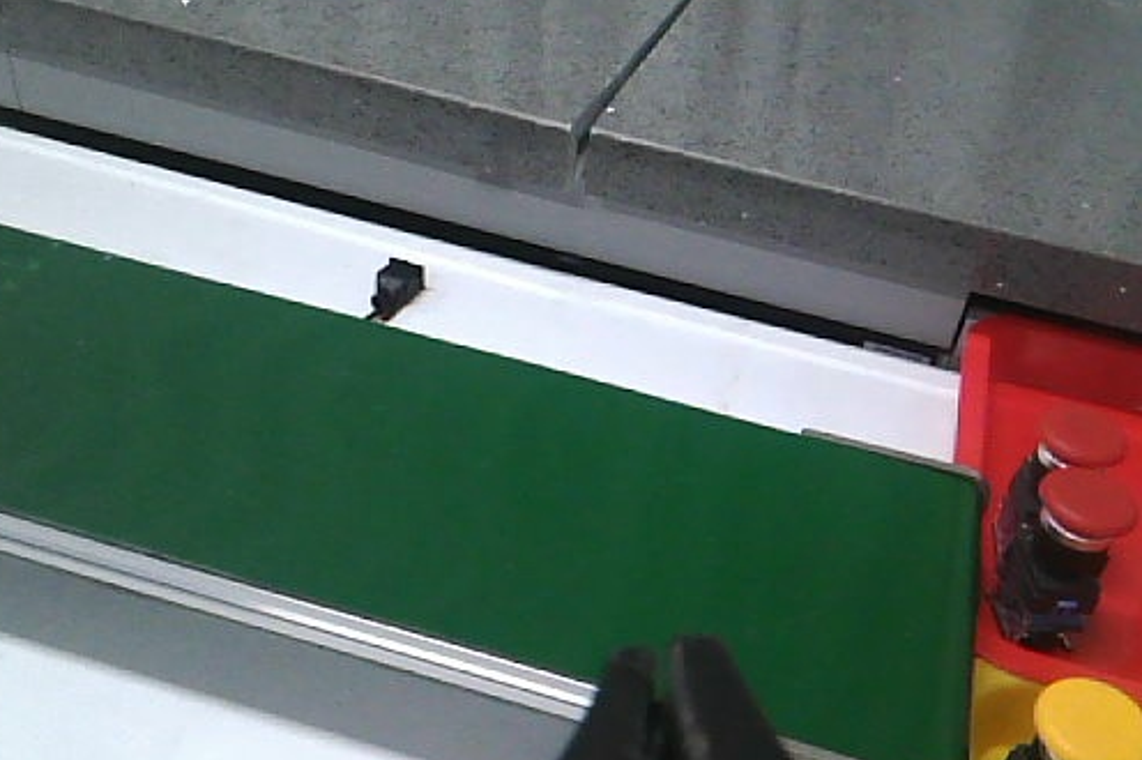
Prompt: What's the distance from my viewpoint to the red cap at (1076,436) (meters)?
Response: ~0.475 m

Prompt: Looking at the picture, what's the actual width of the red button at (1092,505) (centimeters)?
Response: ~3.6 cm

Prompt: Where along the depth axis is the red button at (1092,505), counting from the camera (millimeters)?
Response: ~442 mm

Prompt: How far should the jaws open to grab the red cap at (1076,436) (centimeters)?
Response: ~3.5 cm

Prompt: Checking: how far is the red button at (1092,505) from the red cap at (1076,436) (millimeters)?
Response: ~42 mm

